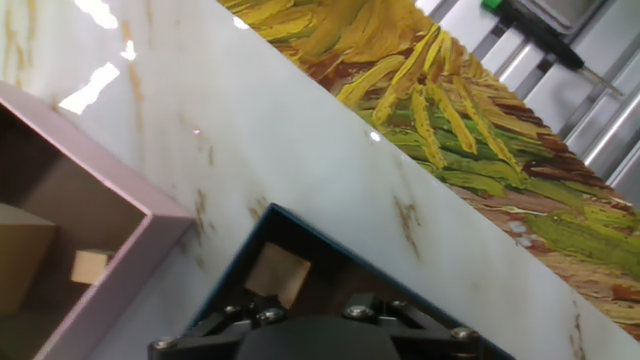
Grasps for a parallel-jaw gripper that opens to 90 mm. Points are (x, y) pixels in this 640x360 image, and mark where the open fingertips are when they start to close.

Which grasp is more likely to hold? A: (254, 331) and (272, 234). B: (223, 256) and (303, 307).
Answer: B

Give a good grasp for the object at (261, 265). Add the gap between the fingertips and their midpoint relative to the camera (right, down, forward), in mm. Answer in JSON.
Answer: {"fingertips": [[228, 242], [314, 298]], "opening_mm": 67, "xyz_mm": [-34, 61, 293]}

